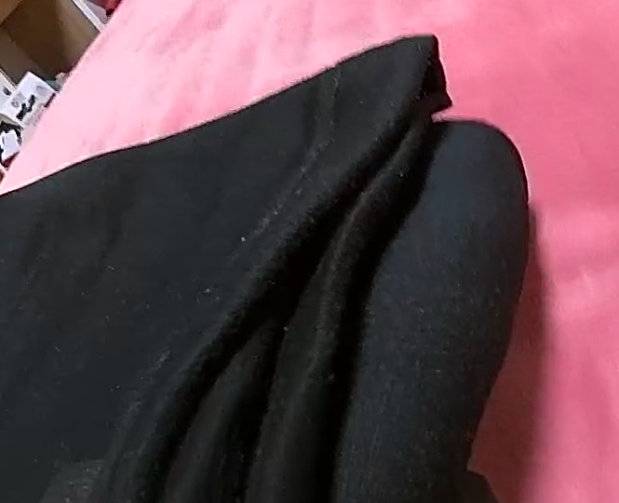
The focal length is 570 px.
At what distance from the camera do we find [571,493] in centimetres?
15.4

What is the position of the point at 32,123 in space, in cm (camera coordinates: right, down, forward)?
(-79.5, -38.0, 150.1)

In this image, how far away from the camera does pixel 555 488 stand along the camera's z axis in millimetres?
158

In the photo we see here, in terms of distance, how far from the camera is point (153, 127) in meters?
0.46

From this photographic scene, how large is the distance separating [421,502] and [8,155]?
168.0 centimetres

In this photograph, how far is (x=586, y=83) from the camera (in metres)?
0.26

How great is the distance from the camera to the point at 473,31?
1.083 feet

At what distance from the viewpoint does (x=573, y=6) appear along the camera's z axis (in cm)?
30.0

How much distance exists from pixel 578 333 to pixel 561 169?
82 millimetres

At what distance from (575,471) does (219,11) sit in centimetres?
55.5

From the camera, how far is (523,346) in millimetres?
195

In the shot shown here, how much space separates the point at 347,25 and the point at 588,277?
11.26 inches

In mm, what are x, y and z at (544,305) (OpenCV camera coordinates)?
(87, 19, 201)

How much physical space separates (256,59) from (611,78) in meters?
0.28

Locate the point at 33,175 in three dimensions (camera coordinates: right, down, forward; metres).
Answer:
(-0.295, -0.085, 0.565)

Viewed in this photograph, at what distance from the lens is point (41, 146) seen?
0.61 m

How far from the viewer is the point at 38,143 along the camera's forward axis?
63.0 centimetres
